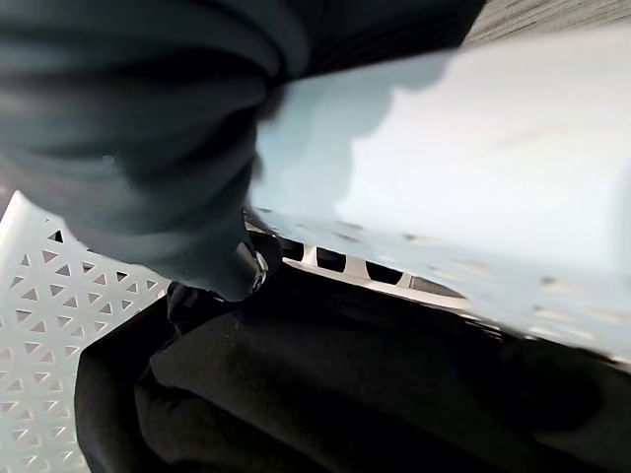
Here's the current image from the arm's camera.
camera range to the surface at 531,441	85 mm
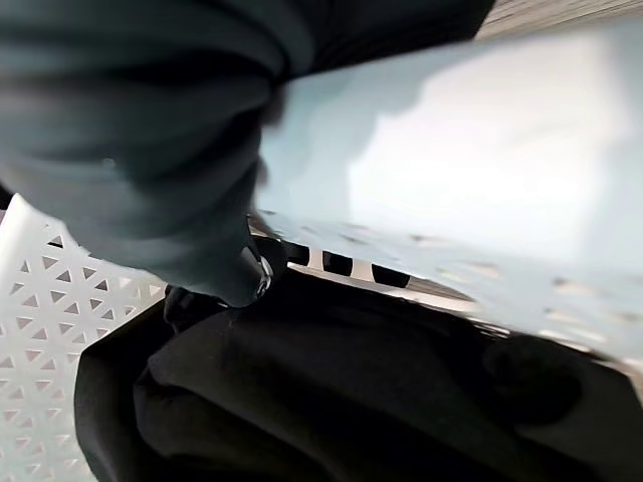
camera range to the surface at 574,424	83 mm
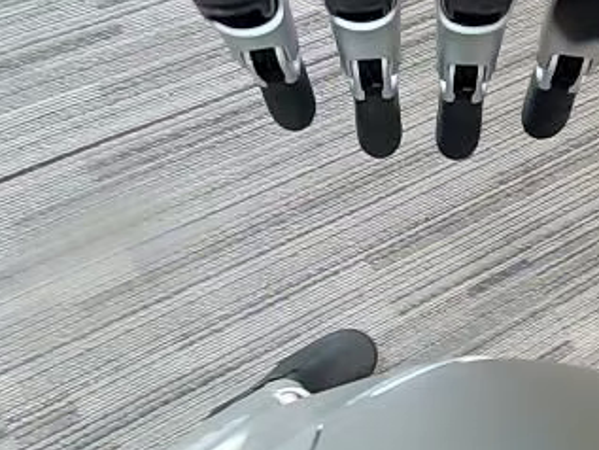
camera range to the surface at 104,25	673 mm
